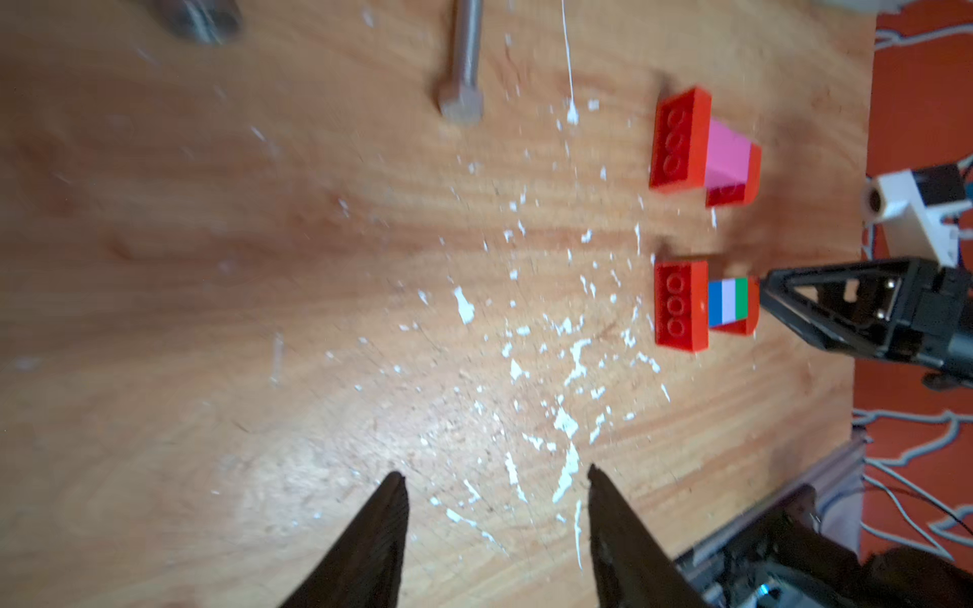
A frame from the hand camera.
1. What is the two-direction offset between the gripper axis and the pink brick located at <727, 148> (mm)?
181 millimetres right / 64 millimetres up
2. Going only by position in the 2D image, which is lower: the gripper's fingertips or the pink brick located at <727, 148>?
the gripper's fingertips
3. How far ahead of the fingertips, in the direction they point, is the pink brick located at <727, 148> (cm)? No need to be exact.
22 centimetres
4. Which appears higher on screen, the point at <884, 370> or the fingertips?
the point at <884, 370>
